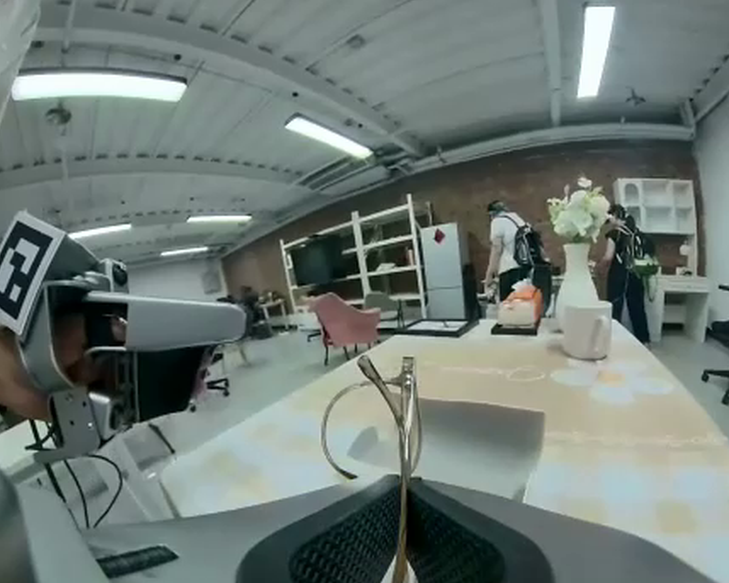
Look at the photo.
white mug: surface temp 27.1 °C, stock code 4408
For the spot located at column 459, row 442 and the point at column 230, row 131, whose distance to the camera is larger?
Looks like the point at column 230, row 131.
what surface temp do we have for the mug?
27.1 °C
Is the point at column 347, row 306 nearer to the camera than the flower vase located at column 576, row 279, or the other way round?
The flower vase located at column 576, row 279 is nearer the lens.
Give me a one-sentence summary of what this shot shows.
A gripper holds a pair of thin-framed glasses over a table with a patterned cloth, a mug and a vase of flowers, while two people with backpacks stand in the background of a large workshop-like room.
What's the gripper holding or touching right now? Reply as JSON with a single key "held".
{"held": "glasses"}
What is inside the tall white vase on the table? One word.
Flowers
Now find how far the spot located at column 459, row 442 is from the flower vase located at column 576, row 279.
Somewhere around 0.47 m.
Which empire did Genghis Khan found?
Genghis Khan founded the Mongol Empire.
